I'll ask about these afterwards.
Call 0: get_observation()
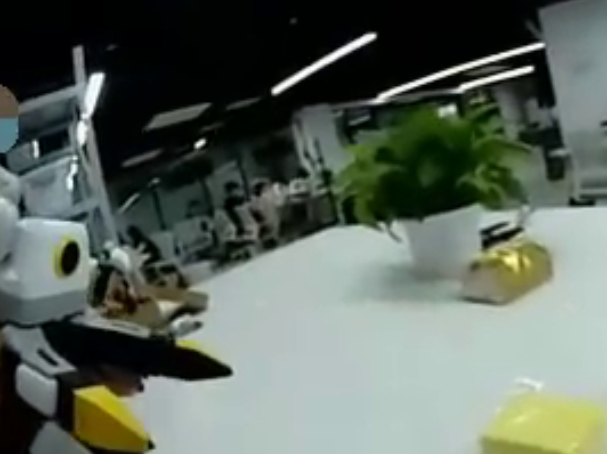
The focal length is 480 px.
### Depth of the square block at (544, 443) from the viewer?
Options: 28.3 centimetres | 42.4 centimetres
28.3 centimetres

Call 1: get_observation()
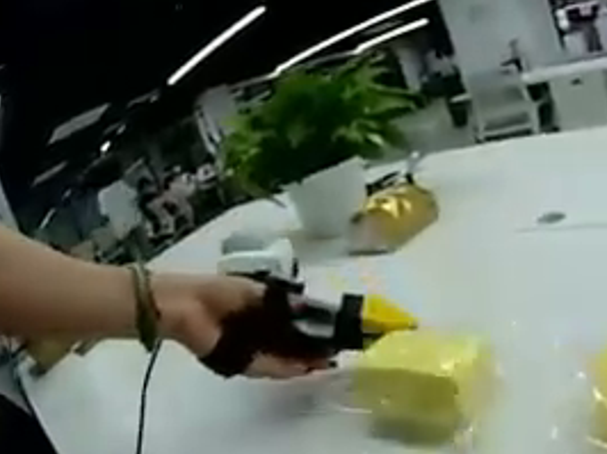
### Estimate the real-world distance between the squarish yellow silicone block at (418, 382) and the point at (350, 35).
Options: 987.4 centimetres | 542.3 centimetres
542.3 centimetres

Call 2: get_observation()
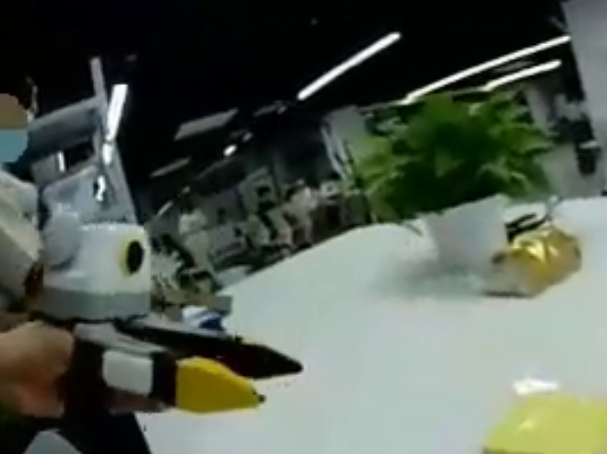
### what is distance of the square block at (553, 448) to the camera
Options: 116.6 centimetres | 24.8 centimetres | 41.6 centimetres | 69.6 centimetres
24.8 centimetres

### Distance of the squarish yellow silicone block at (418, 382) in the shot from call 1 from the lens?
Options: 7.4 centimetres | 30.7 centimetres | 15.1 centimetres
30.7 centimetres

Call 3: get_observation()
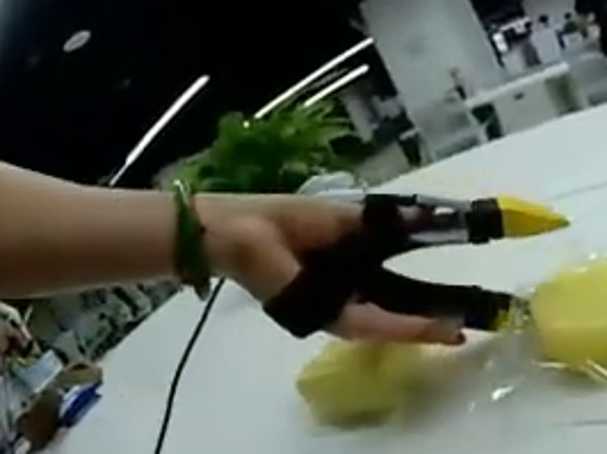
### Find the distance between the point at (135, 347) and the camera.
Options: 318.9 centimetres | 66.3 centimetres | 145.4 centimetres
145.4 centimetres

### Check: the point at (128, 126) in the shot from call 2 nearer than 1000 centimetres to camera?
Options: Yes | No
Yes

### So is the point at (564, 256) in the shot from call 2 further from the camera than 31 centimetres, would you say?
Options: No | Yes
Yes

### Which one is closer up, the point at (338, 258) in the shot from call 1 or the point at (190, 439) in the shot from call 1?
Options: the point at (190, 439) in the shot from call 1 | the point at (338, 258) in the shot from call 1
the point at (190, 439) in the shot from call 1

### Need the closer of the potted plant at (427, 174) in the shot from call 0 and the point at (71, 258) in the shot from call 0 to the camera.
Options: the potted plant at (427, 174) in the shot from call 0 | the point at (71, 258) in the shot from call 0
the point at (71, 258) in the shot from call 0

